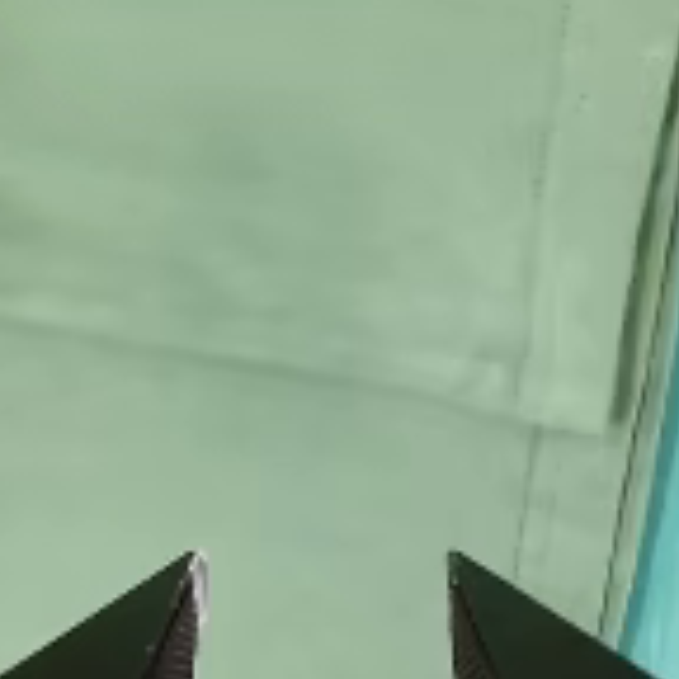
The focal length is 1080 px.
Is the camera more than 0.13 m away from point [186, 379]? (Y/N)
Y.

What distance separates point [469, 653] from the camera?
0.146 m.

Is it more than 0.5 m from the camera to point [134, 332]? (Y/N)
N.

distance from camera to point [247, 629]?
0.296 m.

